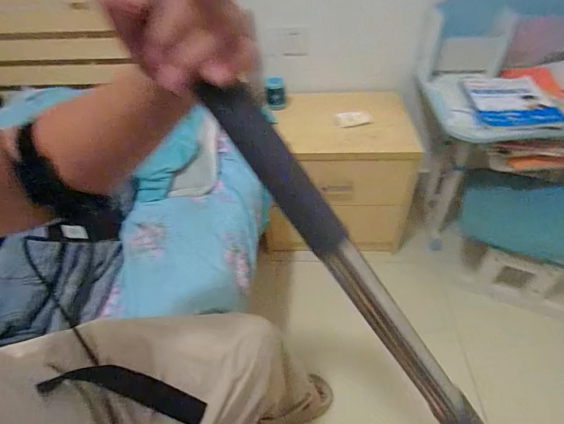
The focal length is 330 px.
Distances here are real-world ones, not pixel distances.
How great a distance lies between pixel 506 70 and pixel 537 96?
0.20 m

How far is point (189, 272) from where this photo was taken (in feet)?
2.42

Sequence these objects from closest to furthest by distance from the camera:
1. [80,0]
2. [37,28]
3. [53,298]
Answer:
[80,0] → [37,28] → [53,298]

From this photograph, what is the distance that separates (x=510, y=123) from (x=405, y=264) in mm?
625

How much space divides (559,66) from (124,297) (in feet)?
4.52

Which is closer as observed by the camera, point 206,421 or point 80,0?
point 80,0

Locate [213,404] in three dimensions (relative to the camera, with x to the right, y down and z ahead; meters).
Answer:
(-0.096, 0.271, 0.481)

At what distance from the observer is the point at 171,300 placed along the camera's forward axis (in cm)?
70.1

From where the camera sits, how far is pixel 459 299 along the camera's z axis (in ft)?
3.73

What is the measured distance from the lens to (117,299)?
2.219ft

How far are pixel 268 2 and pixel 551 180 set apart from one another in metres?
1.08

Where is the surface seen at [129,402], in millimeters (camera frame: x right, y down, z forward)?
(-188, 235, 426)

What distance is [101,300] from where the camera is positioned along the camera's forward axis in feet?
2.18

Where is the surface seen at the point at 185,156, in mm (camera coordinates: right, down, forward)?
(-249, -145, 875)

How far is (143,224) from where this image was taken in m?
0.80

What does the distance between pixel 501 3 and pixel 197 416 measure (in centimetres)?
127.7

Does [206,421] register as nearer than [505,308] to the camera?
Yes

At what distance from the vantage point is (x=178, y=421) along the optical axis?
0.45 m

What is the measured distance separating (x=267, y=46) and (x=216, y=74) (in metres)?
1.08

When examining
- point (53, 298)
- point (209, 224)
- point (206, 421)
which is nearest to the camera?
point (206, 421)

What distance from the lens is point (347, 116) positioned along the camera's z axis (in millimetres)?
1077

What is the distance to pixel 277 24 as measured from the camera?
43.95 inches

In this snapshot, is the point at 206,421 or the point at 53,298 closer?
the point at 206,421
